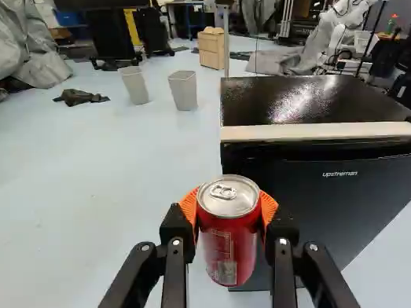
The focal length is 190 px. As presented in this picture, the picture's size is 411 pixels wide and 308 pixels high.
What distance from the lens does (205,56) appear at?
3.678 metres

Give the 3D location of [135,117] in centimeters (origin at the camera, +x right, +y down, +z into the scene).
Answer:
(-77.9, -41.0, 230.7)

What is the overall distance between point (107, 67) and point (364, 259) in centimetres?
462.9

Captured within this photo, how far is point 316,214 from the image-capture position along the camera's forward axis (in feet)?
1.403

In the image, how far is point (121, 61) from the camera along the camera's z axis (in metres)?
4.100

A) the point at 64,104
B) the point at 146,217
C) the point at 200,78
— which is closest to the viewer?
the point at 146,217

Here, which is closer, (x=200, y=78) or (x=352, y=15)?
(x=352, y=15)

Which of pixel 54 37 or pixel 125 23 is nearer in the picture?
pixel 125 23

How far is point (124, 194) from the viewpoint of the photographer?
1363 mm

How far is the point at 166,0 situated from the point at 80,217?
23.864 ft

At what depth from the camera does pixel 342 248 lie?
535mm

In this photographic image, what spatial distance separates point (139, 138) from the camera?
192.9cm

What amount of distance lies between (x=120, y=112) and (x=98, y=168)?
1051mm

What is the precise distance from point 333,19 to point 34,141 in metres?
3.320

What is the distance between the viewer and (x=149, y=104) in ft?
8.445

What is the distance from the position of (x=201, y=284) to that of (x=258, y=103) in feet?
2.776

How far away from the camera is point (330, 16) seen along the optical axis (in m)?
1.913

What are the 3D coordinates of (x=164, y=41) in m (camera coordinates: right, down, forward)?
(-0.897, -2.565, 4.613)

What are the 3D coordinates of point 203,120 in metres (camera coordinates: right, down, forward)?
(-0.005, -0.366, 2.136)

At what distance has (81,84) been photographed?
3.427 meters

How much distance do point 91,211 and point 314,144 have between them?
4.496 ft

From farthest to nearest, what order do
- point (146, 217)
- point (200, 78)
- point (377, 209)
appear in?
1. point (200, 78)
2. point (146, 217)
3. point (377, 209)

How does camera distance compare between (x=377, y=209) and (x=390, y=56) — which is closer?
(x=377, y=209)
